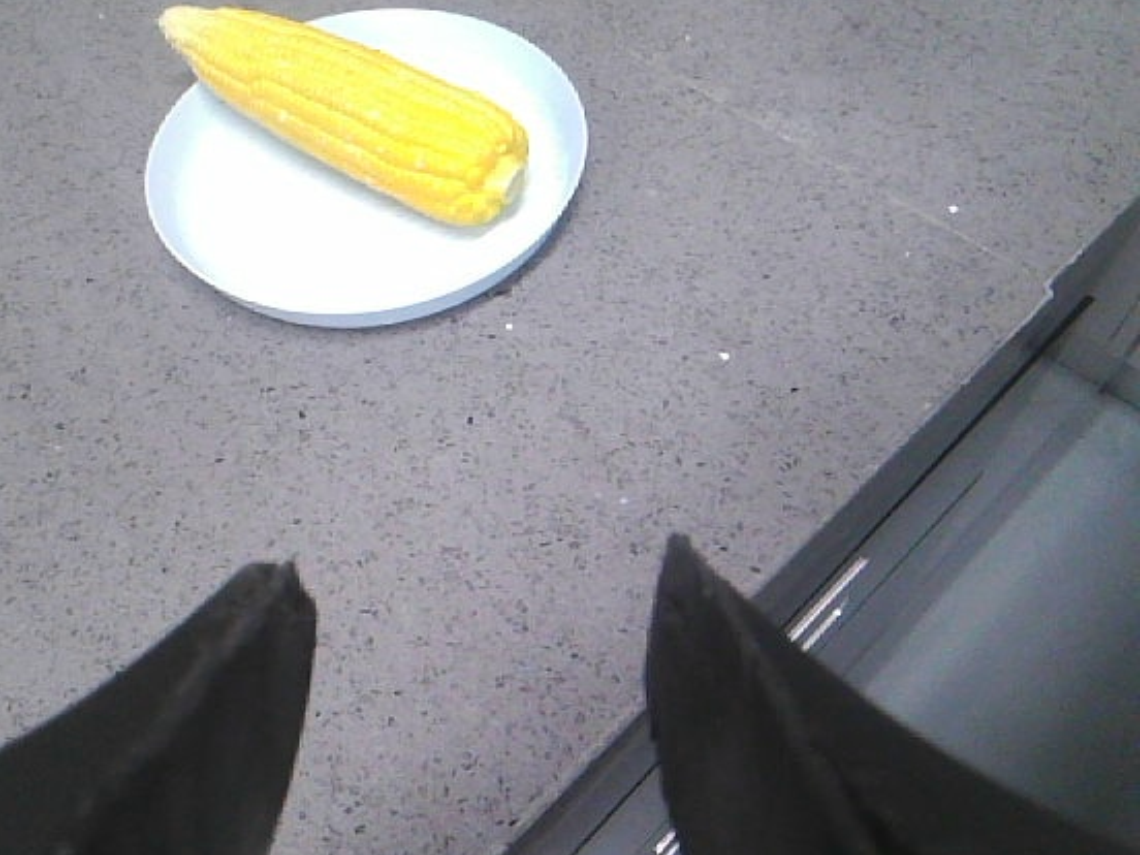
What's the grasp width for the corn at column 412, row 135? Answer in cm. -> Somewhere near 4.7 centimetres.
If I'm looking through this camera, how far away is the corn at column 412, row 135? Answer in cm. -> I'd say 38.5 centimetres.
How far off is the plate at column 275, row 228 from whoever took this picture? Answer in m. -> 0.419 metres.
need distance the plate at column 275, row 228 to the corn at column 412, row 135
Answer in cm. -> Close to 7.4 centimetres.
